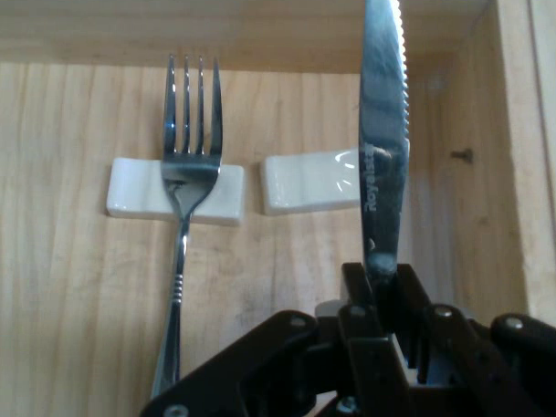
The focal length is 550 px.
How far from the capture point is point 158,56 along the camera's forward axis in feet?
1.117

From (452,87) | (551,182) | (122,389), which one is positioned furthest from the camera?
(452,87)

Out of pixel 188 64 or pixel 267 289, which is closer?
pixel 267 289

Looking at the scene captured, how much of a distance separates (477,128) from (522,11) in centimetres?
5.8

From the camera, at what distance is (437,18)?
0.296 metres

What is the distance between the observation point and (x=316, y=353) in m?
0.133

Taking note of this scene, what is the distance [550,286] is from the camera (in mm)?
226

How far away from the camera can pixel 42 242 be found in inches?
12.48

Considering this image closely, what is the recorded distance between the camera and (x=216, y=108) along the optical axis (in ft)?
1.069

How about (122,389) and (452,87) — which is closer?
(122,389)

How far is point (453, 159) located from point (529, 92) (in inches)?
2.92

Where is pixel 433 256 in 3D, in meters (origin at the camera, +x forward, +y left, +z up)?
(0.319, -0.089, -0.028)

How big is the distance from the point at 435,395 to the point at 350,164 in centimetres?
22.0

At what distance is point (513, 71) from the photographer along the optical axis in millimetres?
253

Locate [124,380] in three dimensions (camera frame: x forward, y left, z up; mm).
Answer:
(297, 82, -92)

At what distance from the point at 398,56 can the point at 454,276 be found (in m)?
0.191

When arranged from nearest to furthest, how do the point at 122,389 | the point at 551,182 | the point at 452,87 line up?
the point at 551,182 → the point at 122,389 → the point at 452,87

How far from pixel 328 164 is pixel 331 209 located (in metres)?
0.027

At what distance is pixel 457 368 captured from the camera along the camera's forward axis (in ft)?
0.365

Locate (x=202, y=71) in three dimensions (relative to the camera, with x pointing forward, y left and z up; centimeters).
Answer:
(33.7, 4.6, 8.4)

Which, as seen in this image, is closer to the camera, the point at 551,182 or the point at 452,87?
the point at 551,182

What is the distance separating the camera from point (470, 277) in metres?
0.292

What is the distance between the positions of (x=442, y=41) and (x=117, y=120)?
0.645ft
